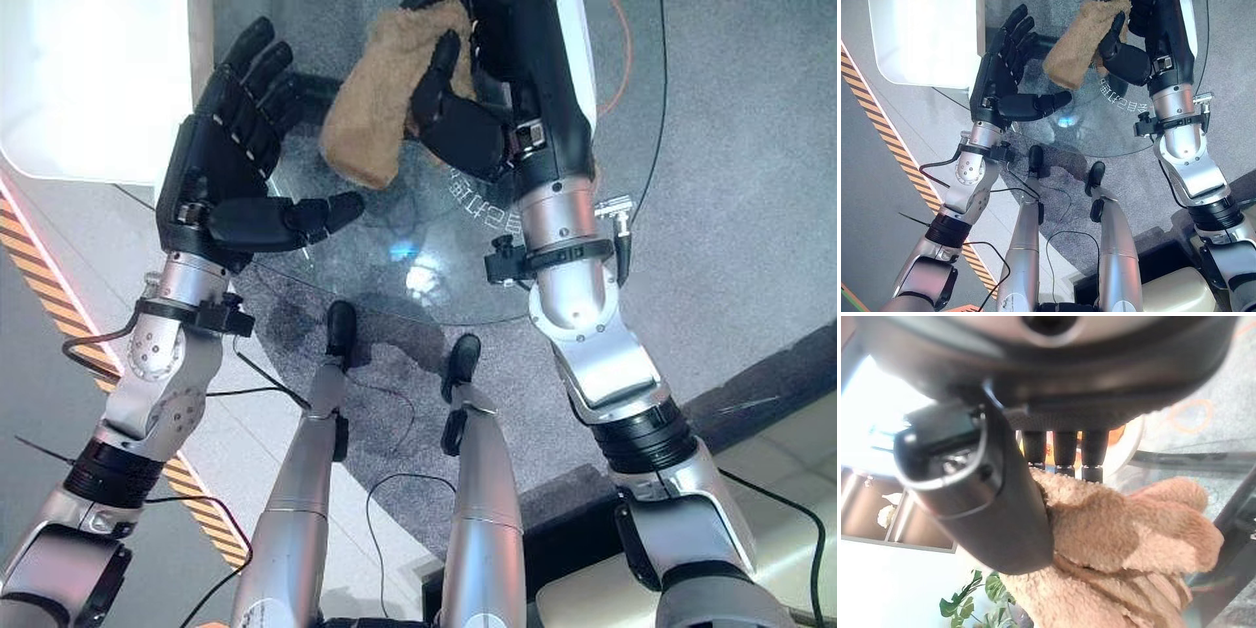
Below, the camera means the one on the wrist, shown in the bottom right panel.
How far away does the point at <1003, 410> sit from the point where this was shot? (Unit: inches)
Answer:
~2.5 inches.
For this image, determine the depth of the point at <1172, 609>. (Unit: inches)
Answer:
~3.8 inches.
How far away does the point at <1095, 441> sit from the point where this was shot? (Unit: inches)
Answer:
~4.9 inches.
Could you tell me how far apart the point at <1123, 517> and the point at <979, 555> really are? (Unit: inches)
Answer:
~2.5 inches.
